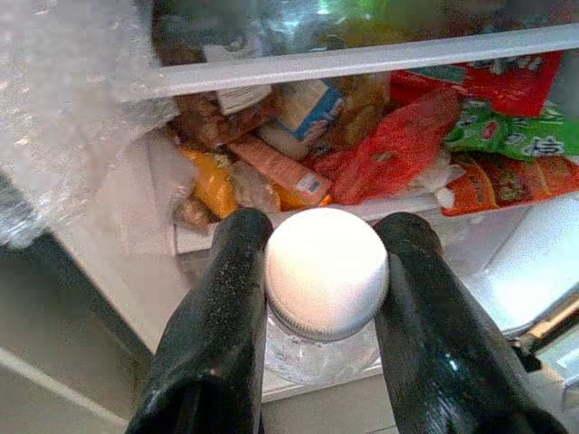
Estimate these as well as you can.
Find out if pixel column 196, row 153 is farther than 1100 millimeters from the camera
No.
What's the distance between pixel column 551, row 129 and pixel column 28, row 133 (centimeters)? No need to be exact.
Approx. 53 centimeters.
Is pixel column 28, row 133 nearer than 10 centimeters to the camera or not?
No.
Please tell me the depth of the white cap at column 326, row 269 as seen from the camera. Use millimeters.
Approx. 80 millimeters.
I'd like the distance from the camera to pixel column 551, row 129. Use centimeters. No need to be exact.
Approx. 46 centimeters.
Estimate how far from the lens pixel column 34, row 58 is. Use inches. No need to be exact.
Approx. 8 inches.
